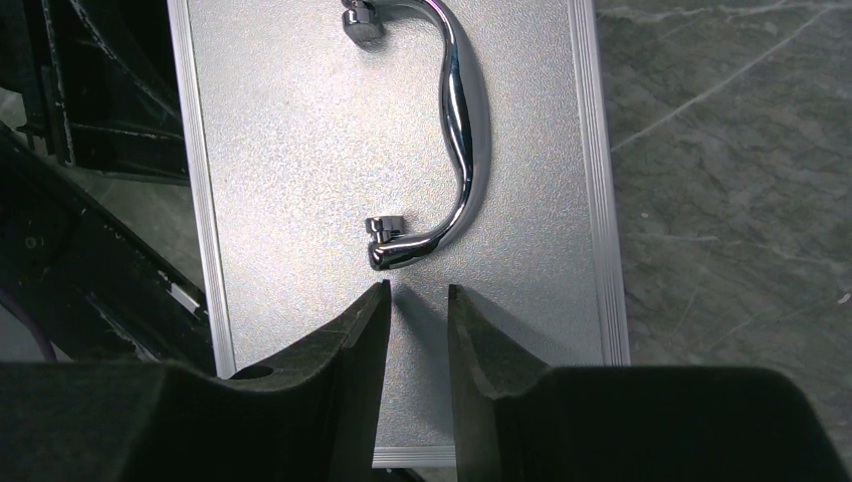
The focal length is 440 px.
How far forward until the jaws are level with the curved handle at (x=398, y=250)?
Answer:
0.3 inches
